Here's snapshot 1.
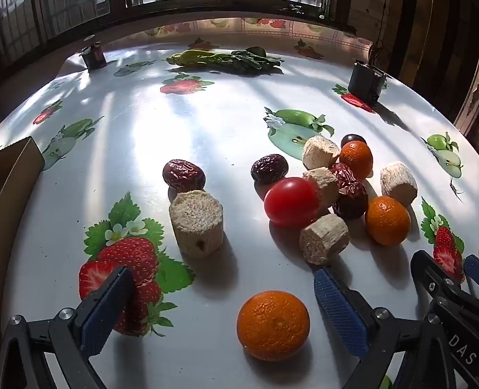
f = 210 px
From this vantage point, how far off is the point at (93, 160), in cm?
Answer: 16.4 cm
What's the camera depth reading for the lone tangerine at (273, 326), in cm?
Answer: 7.4 cm
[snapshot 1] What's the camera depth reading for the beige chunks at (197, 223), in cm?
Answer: 10.4 cm
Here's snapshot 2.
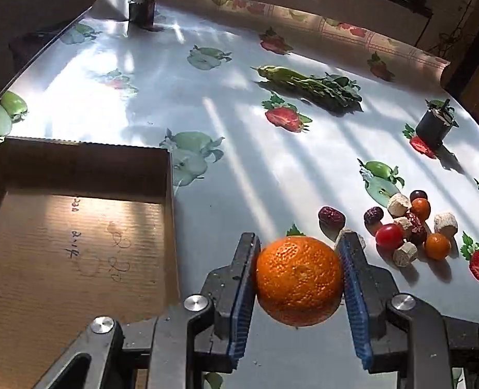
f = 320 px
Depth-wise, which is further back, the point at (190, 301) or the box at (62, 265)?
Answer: the box at (62, 265)
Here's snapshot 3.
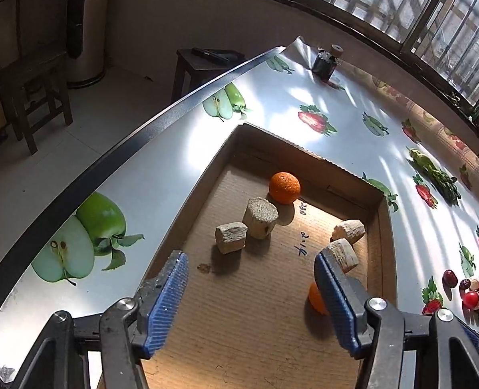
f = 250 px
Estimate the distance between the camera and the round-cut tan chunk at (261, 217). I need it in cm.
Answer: 21.3 cm
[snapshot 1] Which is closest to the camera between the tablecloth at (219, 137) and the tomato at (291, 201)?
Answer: the tomato
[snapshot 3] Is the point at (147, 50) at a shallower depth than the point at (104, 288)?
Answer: no
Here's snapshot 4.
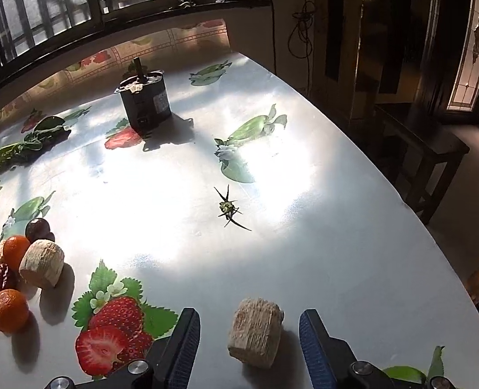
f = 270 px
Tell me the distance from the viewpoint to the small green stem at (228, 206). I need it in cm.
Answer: 20.9 cm
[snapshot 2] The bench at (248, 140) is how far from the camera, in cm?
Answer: 41.4 cm
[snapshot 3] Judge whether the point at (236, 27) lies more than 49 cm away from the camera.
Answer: yes
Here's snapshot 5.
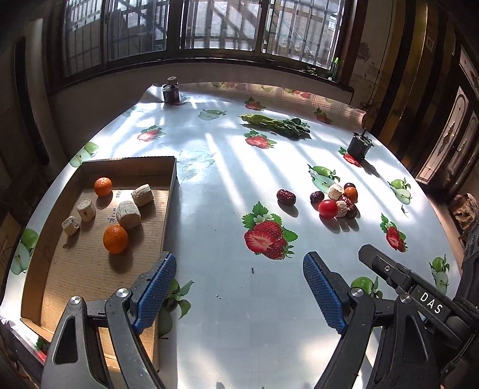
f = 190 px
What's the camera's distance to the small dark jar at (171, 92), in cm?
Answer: 55.4 cm
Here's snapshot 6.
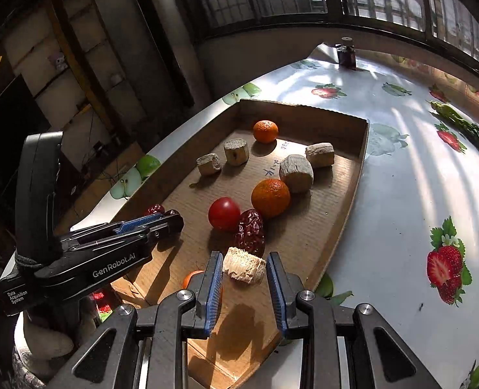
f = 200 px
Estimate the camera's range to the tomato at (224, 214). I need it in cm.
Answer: 17.3 cm
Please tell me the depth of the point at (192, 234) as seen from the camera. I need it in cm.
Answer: 19.8 cm
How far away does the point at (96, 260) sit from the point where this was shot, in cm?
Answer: 8.5 cm
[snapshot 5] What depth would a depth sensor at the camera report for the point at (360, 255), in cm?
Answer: 14.4 cm
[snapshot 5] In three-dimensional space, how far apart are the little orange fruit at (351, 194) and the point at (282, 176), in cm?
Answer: 13.5 cm
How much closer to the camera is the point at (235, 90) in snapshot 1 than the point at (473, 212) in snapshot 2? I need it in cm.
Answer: 15.7 cm
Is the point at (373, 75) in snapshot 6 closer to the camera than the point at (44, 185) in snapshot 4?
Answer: no
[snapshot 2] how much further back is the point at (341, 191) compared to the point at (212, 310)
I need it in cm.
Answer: 30.5 cm
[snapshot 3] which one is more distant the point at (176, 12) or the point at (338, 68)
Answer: the point at (176, 12)
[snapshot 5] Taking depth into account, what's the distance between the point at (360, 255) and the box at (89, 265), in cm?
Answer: 31.6 cm
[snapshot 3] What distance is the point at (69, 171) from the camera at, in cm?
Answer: 102.5 cm
